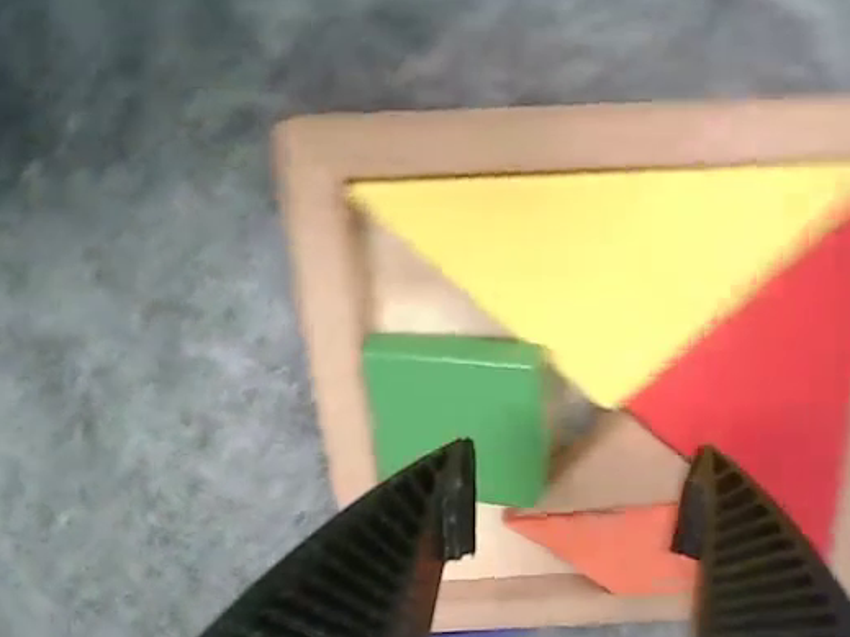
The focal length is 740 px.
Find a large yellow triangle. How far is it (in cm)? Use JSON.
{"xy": [603, 259], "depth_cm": 14.4}
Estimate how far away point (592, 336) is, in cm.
15.1
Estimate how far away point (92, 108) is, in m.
0.136
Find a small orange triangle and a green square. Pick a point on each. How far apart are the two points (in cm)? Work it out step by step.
Small orange triangle: pixel (611, 552), depth: about 17.6 cm
Green square: pixel (452, 408), depth: about 15.6 cm
Offset across the image: about 5.1 cm
Depth offset = 17.6 - 15.6 = 2.0 cm
Straight-line distance = sqrt(offset across the image^2 + depth offset^2) = sqrt(5.1^2 + 2.0^2) = 5.5 cm
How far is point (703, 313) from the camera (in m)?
0.150
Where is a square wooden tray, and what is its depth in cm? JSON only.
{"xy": [310, 285], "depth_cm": 14.4}
